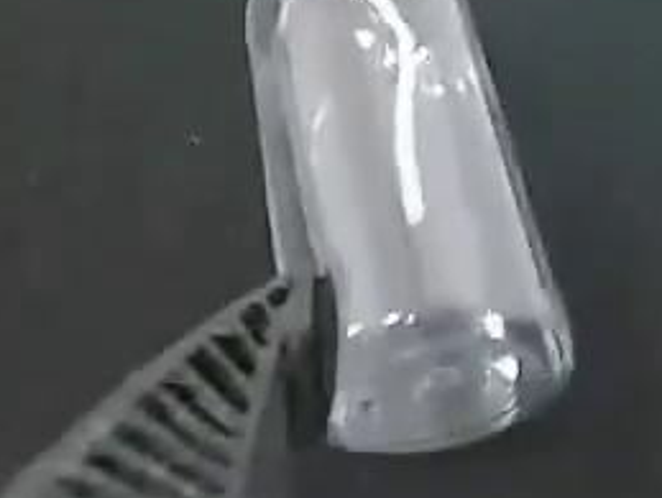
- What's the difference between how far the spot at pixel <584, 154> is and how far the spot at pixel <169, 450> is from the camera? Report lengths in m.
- 0.127m
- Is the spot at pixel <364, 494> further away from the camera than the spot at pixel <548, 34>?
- no
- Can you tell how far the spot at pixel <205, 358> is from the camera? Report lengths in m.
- 0.116m
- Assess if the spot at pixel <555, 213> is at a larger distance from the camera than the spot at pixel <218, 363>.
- yes
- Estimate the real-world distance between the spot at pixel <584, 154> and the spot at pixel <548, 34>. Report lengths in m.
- 0.034m
